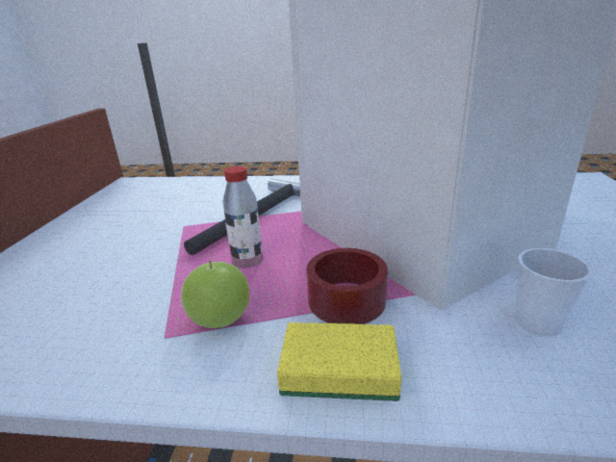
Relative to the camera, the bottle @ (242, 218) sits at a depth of 53.6 centimetres.
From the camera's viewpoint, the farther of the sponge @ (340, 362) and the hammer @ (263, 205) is the hammer.
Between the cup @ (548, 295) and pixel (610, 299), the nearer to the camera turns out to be the cup @ (548, 295).
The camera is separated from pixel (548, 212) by 52.6 centimetres.
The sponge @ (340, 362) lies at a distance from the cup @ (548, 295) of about 21.9 centimetres.
